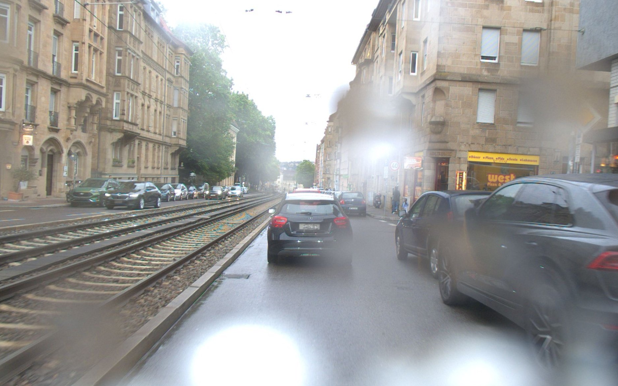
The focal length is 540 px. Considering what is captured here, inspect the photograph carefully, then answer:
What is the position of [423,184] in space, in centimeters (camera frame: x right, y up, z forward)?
(651, 49, 3039)

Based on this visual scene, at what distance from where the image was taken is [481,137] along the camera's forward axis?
28762mm

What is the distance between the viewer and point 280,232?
34.2ft

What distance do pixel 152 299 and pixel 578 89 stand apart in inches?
1107

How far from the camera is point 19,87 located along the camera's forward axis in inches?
1177

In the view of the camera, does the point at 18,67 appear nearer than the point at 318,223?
No

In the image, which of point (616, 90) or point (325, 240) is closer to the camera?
point (325, 240)

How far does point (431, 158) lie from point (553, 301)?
25.9 meters

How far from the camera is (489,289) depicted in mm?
5853

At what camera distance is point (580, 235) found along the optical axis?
418 cm

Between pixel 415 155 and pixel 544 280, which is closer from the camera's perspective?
pixel 544 280

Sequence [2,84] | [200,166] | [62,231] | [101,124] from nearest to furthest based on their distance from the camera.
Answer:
[62,231]
[2,84]
[101,124]
[200,166]

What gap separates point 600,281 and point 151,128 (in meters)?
56.1

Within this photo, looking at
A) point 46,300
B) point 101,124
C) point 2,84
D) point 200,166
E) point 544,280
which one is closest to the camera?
point 544,280

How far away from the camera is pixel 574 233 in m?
4.22

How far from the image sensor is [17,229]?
14.2m

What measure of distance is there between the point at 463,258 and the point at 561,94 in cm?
2536

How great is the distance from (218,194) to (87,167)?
18.2m

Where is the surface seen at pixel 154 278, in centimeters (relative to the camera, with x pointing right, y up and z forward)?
(-236, -125, 824)

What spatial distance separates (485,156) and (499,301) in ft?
81.1

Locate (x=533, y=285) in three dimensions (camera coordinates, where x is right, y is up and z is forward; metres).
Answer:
(2.03, -0.79, 4.82)

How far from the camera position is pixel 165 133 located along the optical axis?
6177 centimetres

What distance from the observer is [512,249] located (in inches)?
208
